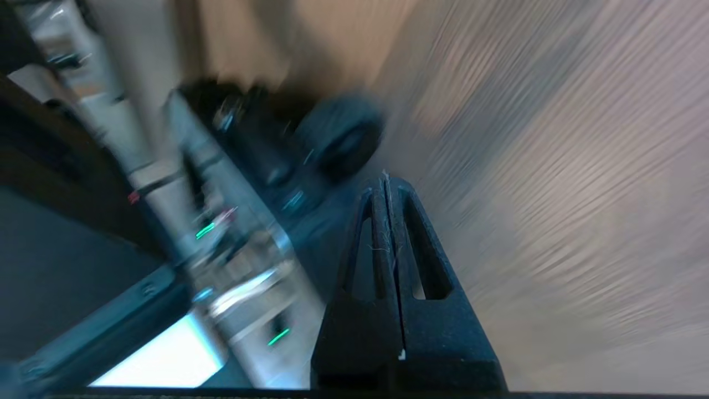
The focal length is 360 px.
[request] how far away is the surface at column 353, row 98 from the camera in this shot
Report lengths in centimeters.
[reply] 47.3 centimeters.
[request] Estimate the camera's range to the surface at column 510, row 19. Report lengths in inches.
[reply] 13.0 inches.
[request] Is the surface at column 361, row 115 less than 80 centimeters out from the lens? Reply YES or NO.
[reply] YES.
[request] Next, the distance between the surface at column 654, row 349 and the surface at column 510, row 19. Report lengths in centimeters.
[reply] 35.9 centimeters.
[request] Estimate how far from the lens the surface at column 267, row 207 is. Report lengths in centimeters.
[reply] 37.3 centimeters.
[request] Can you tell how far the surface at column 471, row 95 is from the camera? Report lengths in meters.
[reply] 0.397 meters.
